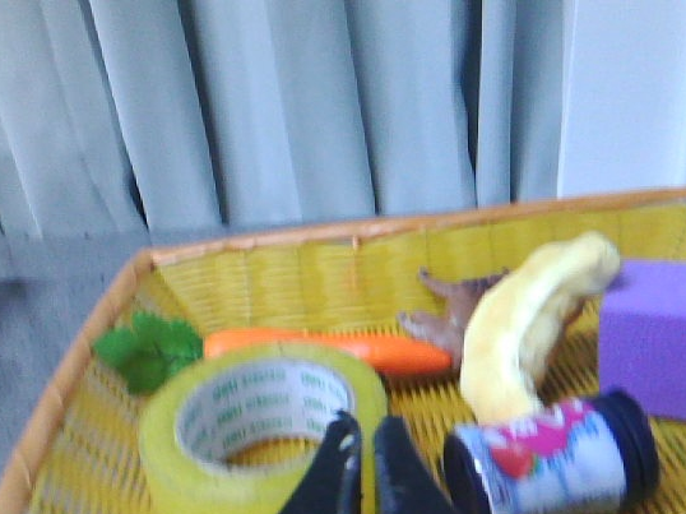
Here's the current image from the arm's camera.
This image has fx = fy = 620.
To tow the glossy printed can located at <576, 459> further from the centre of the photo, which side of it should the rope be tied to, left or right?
right
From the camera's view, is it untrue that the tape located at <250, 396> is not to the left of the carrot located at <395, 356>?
yes
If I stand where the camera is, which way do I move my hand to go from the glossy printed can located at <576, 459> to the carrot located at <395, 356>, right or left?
left
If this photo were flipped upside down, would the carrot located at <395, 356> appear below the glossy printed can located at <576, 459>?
yes
